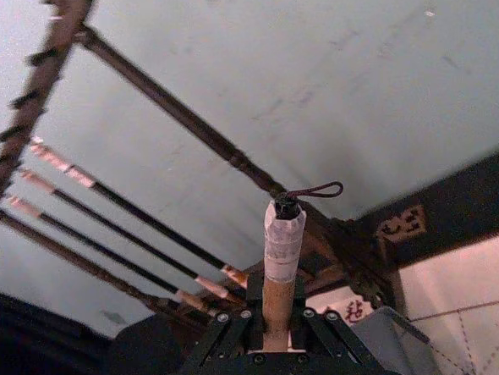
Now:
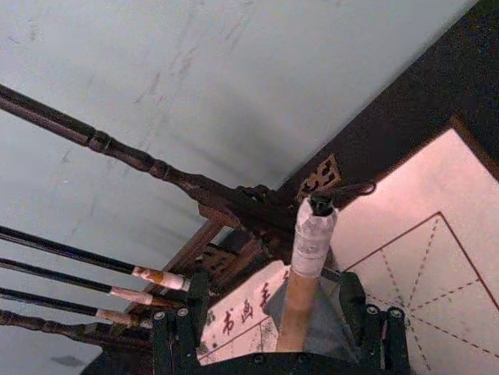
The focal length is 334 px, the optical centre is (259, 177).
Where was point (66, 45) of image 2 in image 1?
[213, 61]
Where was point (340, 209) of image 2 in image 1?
[419, 259]
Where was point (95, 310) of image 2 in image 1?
[175, 289]
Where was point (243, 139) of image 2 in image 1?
[337, 169]
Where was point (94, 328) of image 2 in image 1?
[166, 303]
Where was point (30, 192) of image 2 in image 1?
[139, 171]
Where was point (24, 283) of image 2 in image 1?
[105, 242]
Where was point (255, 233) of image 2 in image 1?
[344, 265]
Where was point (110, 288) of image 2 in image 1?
[196, 275]
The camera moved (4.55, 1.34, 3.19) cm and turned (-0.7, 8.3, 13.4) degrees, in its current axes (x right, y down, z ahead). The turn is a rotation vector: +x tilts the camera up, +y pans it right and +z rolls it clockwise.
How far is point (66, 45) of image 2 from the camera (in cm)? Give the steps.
In image 1: (213, 61)
Lens distortion: small
Without the rotation = (213, 61) rotated by (0.7, -8.3, -13.4) degrees = (135, 72)
Parallax in x = 135 - 66 = 69 px
Pixels from centre = 135 - 259 = -124 px
Depth = (focal length · move right - pixels from centre · move ahead) / parallax = (334 · 4.55 - (-124) · 3.19) / 69 = (1519.7 - (-395.56)) / 69 = 1915.26 / 69 = 27.8 cm
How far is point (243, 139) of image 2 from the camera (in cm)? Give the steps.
In image 1: (337, 169)
Lens distortion: small
Without the rotation = (337, 169) rotated by (0.7, -8.3, -13.4) degrees = (283, 153)
Parallax in x = 283 - 243 = 40 px
Pixels from centre = 283 - 259 = 24 px
Depth = (focal length · move right - pixels from centre · move ahead) / parallax = (334 · 4.55 - 24 · 3.19) / 40 = (1519.7 - 76.56) / 40 = 1443.14 / 40 = 36.1 cm
